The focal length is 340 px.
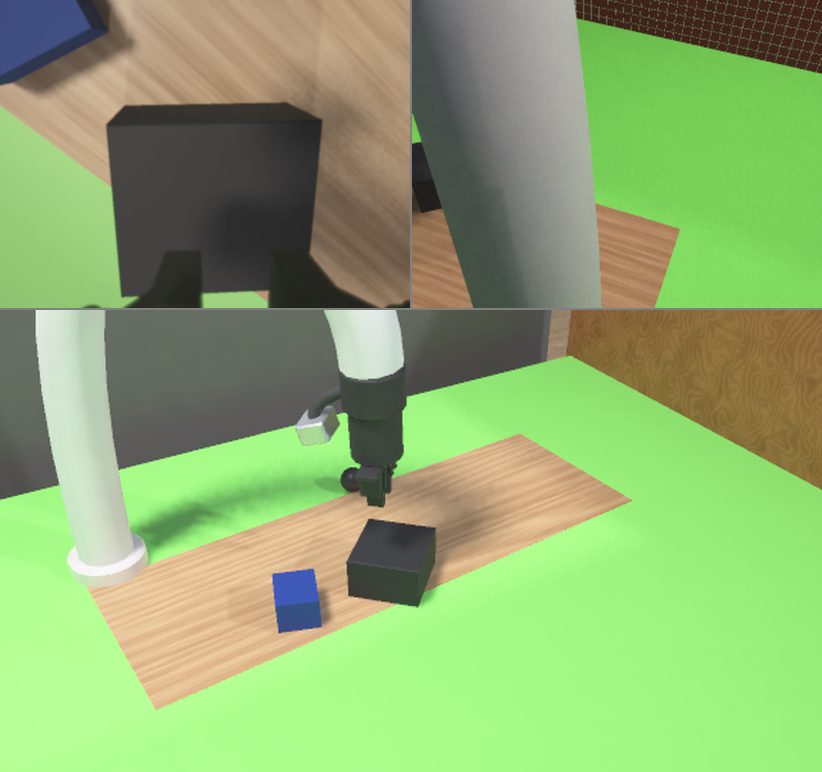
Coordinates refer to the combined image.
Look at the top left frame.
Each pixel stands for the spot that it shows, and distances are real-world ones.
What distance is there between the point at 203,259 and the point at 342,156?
0.104 metres

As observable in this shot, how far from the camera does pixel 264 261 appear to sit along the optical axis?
0.159 m

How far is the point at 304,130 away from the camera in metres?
0.142

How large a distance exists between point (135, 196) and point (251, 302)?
0.130 metres

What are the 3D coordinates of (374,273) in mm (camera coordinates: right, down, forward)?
(111, 78, 228)

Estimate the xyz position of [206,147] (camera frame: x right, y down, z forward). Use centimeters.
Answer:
(0.1, -0.2, 14.1)

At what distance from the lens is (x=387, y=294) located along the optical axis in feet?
0.767

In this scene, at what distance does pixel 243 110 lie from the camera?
16.5cm

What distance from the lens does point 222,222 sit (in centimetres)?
15.1

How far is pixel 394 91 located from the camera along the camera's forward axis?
0.193 m

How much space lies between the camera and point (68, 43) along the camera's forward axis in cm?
14.5

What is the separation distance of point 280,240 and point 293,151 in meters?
0.042

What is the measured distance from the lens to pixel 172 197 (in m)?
0.146

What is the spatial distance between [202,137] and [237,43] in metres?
0.067

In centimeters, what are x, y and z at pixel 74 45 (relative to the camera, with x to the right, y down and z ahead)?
(-6.2, -5.1, 16.1)

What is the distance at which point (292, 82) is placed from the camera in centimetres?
18.7
